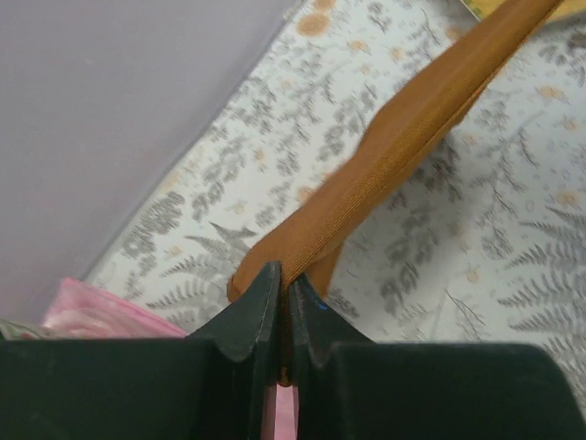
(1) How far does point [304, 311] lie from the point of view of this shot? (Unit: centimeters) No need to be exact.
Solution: 9 cm
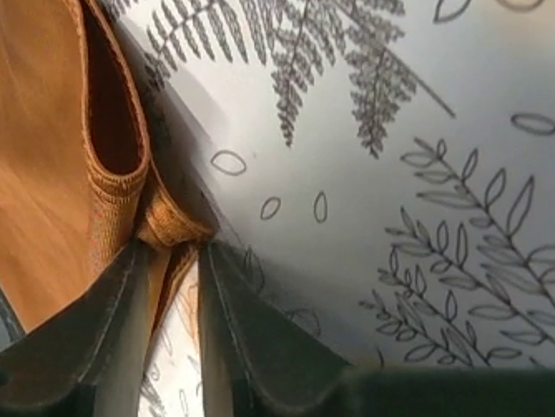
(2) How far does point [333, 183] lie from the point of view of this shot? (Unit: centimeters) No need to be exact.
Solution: 11 cm
